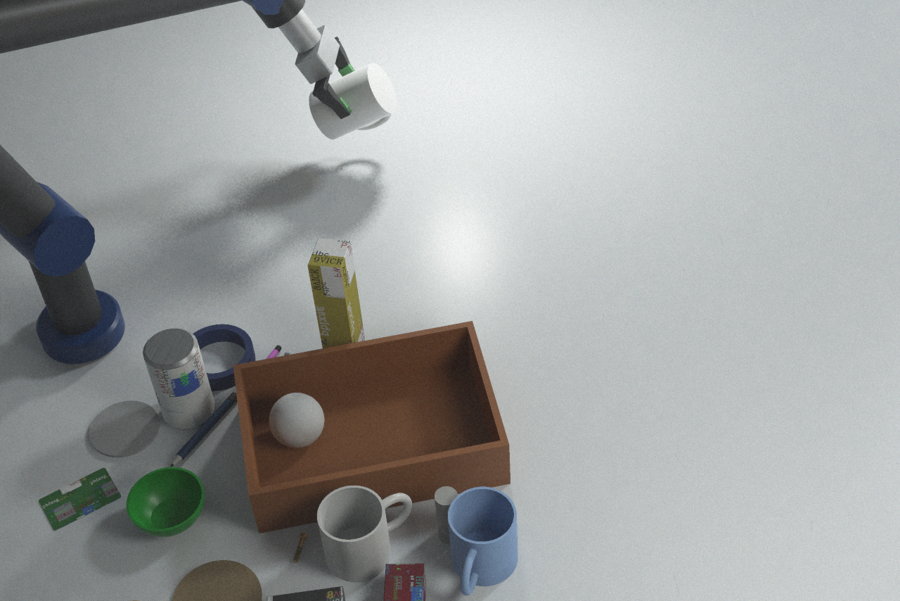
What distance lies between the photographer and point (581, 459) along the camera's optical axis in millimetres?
1605

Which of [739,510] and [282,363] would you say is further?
[282,363]

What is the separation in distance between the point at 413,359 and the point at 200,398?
0.268 metres

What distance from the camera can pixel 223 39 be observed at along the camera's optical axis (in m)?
2.252

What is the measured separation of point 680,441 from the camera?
1616 mm

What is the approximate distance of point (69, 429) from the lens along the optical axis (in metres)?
1.679

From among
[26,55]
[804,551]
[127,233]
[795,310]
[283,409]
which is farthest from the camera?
[26,55]

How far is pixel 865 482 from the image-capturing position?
5.119 feet

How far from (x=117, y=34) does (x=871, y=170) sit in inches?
49.33

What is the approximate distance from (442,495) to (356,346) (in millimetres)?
252

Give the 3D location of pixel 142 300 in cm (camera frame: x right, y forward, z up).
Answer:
(-42.1, 183.1, 0.0)

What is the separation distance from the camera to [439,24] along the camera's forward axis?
7.373 ft

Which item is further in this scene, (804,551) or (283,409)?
(283,409)

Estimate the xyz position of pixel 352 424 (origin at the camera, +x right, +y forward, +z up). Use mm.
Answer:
(-120, 1657, -154)

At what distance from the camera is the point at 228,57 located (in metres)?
2.215

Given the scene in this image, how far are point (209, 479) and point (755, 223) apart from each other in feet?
2.716

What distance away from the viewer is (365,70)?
188.8cm
